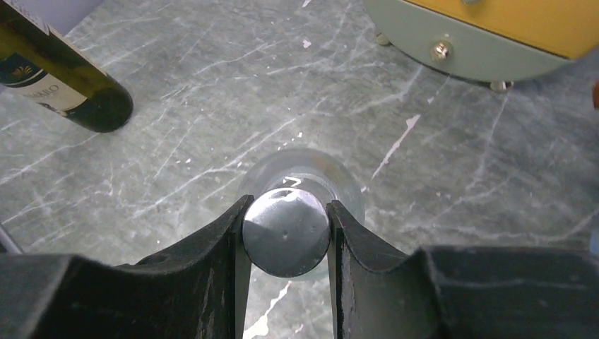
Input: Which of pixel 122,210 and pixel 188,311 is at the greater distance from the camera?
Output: pixel 122,210
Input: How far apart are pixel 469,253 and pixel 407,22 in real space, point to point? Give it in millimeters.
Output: Around 353 mm.
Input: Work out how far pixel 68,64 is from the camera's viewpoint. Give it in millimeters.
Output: It's about 315 mm away.
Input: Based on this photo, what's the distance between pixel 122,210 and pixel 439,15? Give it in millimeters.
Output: ~416 mm
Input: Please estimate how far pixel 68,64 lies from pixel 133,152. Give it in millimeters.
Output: About 121 mm apart.
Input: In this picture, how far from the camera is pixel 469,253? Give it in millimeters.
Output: 34 mm or so.
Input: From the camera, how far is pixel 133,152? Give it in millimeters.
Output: It's 396 mm away.
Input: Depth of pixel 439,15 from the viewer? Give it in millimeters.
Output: 301 mm or so.
